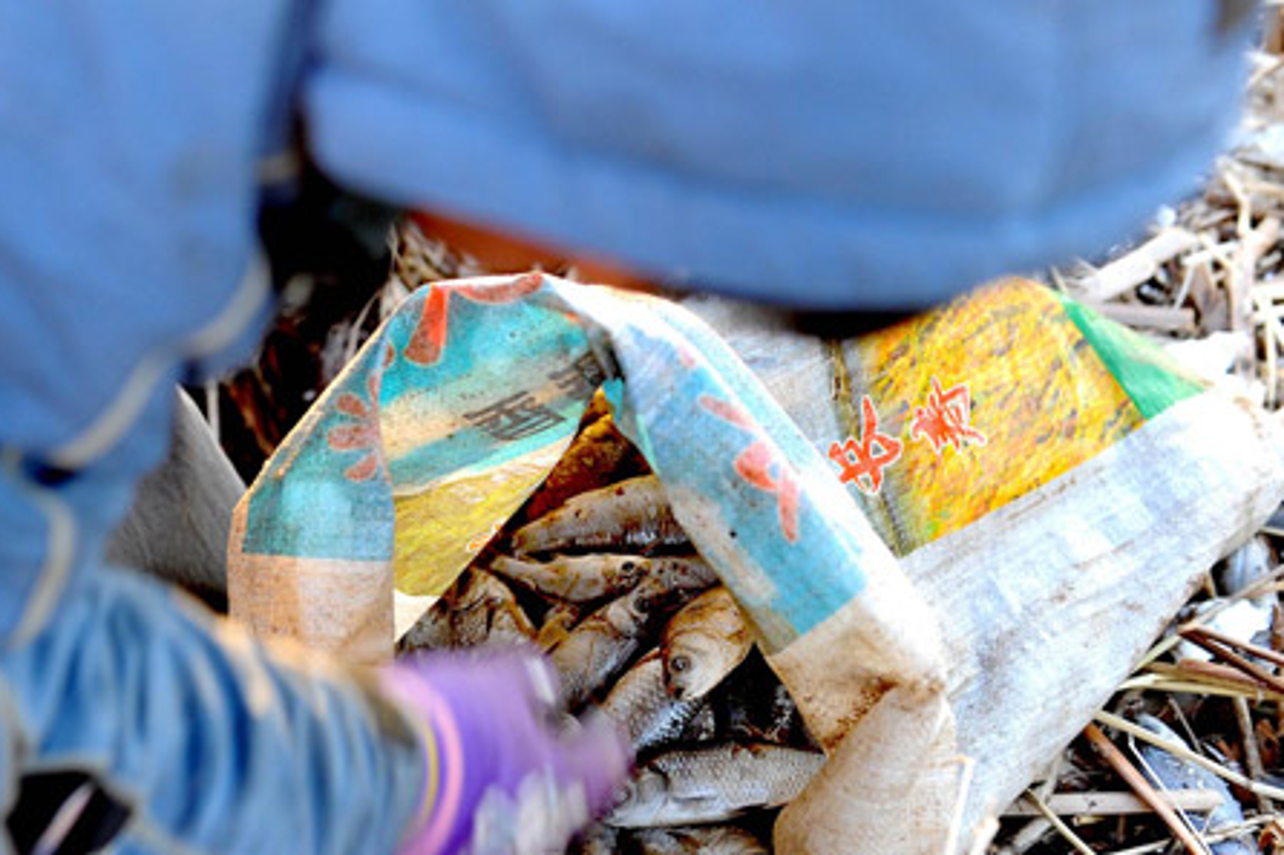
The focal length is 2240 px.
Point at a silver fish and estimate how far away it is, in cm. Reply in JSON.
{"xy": [591, 574], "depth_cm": 124.9}
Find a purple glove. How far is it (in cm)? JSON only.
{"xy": [493, 775], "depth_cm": 89.1}
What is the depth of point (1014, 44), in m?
0.70
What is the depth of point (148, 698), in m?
0.81
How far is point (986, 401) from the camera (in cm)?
123.1
